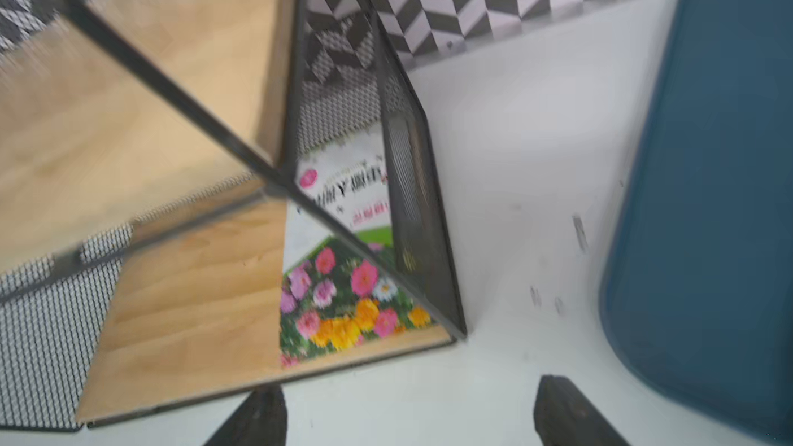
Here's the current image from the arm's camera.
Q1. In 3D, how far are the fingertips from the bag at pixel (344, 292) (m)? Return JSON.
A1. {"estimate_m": 0.135}

